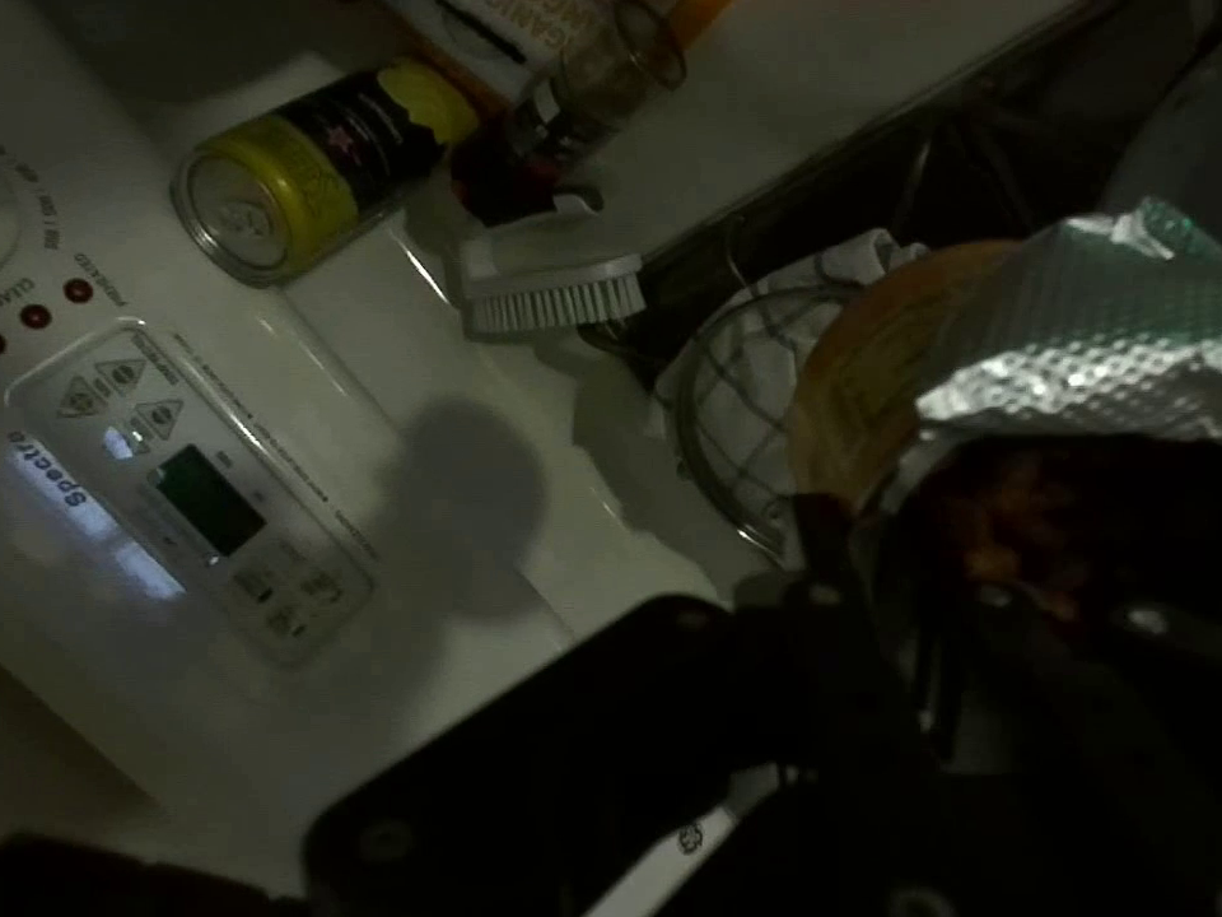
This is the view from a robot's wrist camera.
- What's nearer the camera in this picture, the foil lid at (1125, 333) or the can at (299, 176)?
- The foil lid.
- Estimate the physical length of the can at (299, 176) from the picture.
- Approx. 135 mm.
